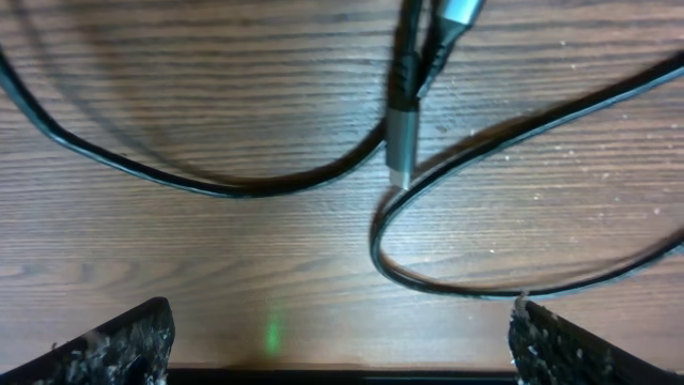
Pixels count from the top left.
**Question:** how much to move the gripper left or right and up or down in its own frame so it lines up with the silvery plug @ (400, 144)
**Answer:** right 1.9 centimeters, up 3.8 centimeters

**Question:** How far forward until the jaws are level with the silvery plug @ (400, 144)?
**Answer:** 3.3 centimeters

